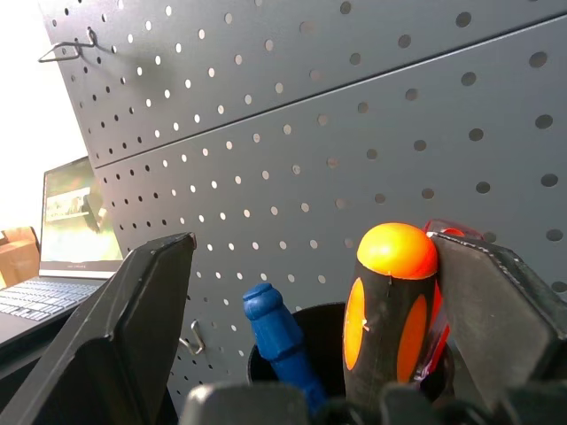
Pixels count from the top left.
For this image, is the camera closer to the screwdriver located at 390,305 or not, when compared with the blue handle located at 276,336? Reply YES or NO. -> YES
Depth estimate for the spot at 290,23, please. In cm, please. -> roughly 22.1cm
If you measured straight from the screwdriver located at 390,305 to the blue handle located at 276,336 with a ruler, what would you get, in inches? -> roughly 3.1in
